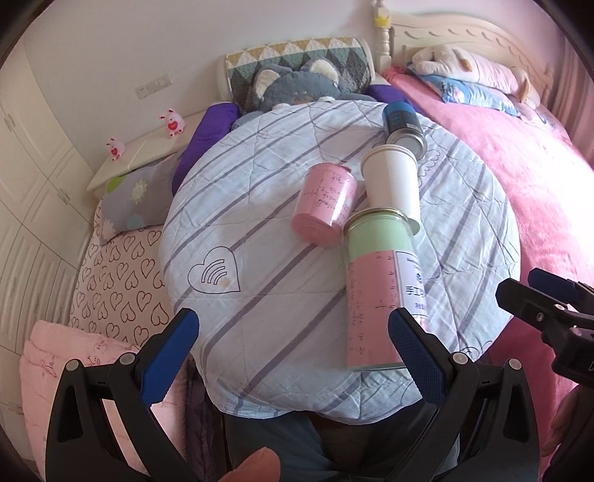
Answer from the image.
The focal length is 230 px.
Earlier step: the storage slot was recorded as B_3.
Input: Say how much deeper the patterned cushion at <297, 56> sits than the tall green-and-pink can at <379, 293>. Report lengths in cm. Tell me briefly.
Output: Roughly 63.2 cm.
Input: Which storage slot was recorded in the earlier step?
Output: The recorded storage slot was B_3.
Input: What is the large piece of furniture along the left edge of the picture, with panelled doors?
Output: A white cabinet
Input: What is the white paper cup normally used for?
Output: It is normally used for holding drinks.
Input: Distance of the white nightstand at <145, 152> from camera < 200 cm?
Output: yes
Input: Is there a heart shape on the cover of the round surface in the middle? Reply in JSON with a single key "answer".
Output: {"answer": "yes"}
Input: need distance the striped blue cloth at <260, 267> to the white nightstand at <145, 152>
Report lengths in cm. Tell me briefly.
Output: approx 125.2 cm
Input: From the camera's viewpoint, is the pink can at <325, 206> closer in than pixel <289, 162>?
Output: yes
